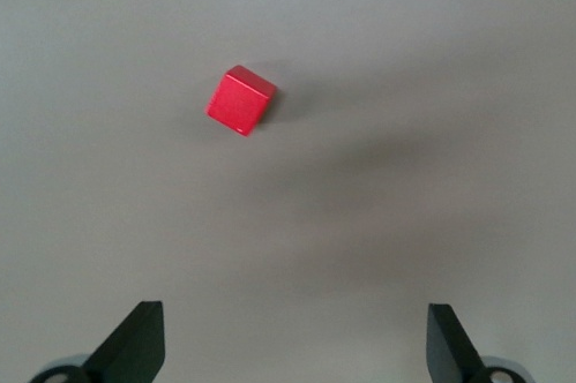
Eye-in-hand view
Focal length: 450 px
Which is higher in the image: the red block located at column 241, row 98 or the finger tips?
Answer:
the red block located at column 241, row 98
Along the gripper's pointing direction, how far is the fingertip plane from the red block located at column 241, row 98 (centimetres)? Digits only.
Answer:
27
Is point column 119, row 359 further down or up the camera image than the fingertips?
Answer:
down
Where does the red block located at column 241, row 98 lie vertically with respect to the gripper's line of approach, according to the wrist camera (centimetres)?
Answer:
up 8
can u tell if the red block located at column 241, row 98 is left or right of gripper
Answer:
left
